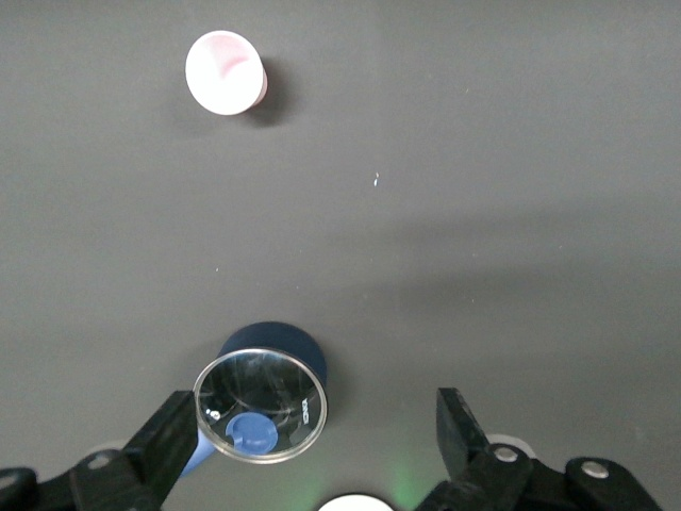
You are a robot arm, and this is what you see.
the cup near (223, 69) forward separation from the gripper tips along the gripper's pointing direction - 29.9 centimetres
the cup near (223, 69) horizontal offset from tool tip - Left by 11.9 centimetres
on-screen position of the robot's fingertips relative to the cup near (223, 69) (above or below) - Below
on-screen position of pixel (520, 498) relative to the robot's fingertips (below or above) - Below
